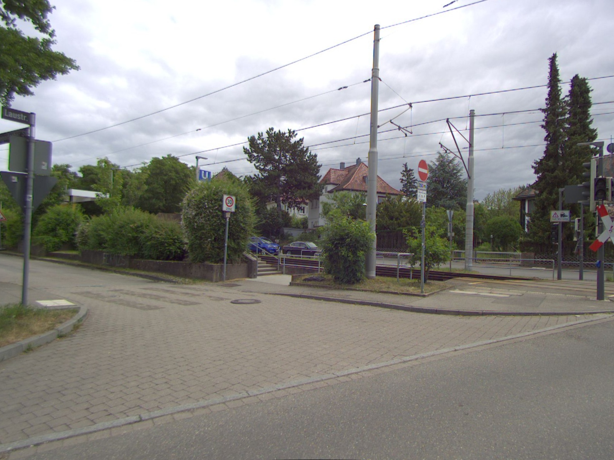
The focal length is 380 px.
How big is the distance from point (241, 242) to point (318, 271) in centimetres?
329

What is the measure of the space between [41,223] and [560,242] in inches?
1433

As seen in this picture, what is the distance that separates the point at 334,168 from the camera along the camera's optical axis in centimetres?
4991

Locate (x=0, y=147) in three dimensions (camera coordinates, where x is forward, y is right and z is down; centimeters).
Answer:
(663, -523, -135)

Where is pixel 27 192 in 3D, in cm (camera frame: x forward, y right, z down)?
(684, -492, -63)

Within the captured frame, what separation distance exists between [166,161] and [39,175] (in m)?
72.6

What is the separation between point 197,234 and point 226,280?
2277 millimetres

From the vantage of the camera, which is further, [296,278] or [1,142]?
[296,278]

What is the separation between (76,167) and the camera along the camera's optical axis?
7774cm

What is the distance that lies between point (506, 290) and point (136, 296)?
33.6ft

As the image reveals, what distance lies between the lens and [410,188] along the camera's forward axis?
185ft

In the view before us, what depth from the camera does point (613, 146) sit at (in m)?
41.1

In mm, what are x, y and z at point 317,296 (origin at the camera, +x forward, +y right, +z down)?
(10458, 296, 1778)

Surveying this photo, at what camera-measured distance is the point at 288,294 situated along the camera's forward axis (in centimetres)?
1061

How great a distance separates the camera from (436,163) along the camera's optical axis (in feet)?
184

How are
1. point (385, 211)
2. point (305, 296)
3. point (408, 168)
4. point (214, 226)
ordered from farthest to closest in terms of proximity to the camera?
point (408, 168) > point (385, 211) > point (214, 226) > point (305, 296)

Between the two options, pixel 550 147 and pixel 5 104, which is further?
pixel 550 147

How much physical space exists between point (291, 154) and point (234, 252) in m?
36.1

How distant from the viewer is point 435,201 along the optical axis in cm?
5551

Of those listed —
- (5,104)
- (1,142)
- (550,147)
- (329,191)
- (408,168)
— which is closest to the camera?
(5,104)

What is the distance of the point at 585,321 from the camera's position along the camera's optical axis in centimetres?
709

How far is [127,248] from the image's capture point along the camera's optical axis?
17719 millimetres

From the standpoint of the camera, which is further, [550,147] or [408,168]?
[408,168]
